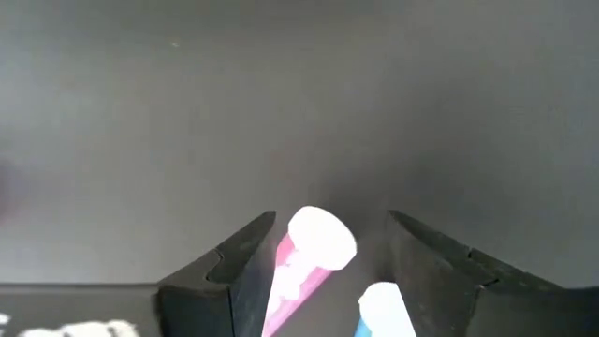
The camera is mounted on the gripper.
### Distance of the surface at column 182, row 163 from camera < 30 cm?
yep

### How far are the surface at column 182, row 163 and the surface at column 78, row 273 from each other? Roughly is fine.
14 cm

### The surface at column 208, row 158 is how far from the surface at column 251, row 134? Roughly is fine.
3 cm

